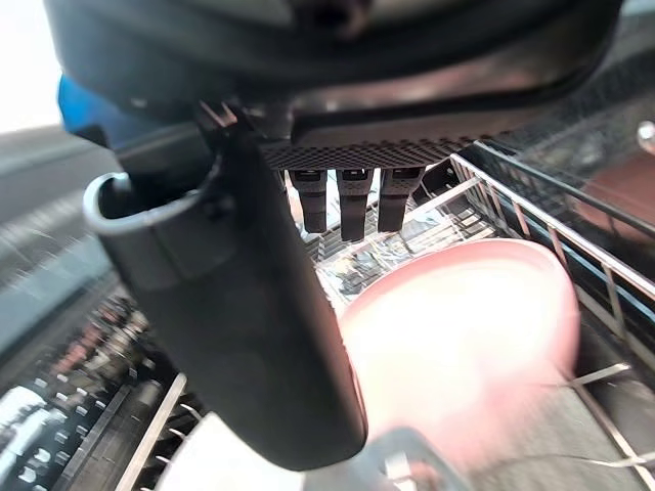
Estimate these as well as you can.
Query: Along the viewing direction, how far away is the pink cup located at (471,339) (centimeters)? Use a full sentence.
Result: In this image, the depth of the pink cup located at (471,339) is roughly 21.4 cm.
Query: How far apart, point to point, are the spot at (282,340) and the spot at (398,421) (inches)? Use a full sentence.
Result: In the real scene, the spot at (282,340) and the spot at (398,421) are separated by 6.4 in, point to point.
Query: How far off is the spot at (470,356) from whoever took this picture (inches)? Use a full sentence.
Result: From the viewpoint of this photo, the spot at (470,356) is 8.0 in away.
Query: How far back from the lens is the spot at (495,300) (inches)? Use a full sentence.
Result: The spot at (495,300) lies at roughly 8.5 in from the camera.
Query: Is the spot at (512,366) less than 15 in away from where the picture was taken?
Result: yes
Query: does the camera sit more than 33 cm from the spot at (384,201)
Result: no
